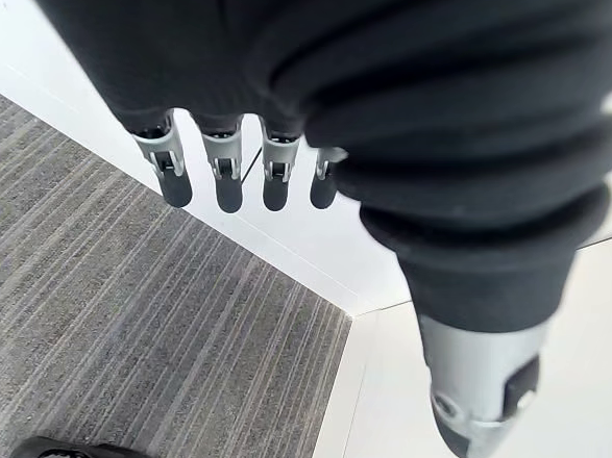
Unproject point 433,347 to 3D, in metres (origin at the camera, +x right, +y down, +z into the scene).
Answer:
(0.033, 0.031, 0.081)

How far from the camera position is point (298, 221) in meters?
0.52

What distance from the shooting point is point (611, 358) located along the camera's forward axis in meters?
0.29

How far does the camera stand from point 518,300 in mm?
63

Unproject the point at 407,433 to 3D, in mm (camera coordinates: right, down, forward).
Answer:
(140, 285, 431)

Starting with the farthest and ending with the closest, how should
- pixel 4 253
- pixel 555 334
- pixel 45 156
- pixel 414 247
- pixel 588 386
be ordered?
pixel 45 156
pixel 4 253
pixel 555 334
pixel 588 386
pixel 414 247

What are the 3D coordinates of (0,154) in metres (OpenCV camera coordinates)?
(-0.512, -0.124, 0.533)

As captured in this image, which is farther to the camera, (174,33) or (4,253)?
(4,253)

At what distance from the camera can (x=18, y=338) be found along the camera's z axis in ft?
1.51

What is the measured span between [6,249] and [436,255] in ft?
2.15

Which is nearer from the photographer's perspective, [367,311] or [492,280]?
[492,280]

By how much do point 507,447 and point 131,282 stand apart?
1.913ft

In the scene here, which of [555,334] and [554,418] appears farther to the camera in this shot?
[555,334]

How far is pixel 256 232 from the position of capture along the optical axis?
23.85 inches

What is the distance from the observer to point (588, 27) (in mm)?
45

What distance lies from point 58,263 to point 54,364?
15.8cm

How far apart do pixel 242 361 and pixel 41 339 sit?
31.5 cm

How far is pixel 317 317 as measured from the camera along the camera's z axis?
70.0 cm

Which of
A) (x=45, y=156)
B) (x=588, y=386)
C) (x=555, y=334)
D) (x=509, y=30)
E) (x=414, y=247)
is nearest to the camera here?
(x=509, y=30)

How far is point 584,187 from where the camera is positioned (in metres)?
0.06

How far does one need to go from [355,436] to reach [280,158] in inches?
20.81

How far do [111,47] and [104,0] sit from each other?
11 mm

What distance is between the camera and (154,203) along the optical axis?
631 millimetres
